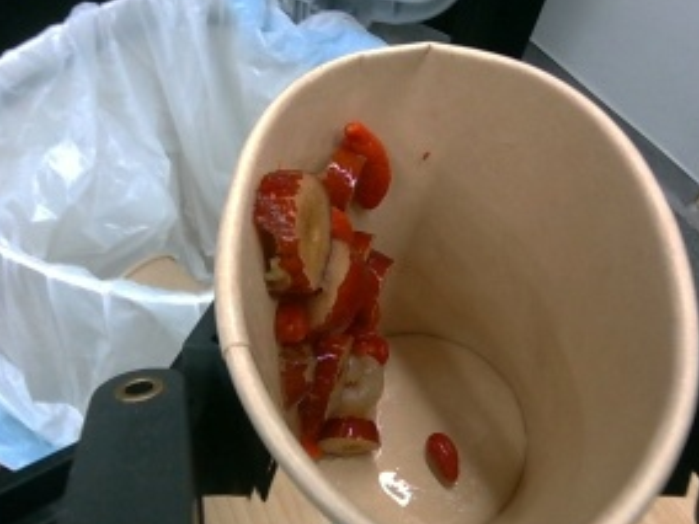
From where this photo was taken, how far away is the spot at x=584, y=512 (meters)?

0.070 m.

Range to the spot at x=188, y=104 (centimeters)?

34.2 cm.

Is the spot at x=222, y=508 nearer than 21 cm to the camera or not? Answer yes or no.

No.

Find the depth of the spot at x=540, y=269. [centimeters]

11.9 cm.

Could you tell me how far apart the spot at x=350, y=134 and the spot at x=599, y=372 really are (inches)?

2.5 in.

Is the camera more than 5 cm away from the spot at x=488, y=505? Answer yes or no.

Yes.

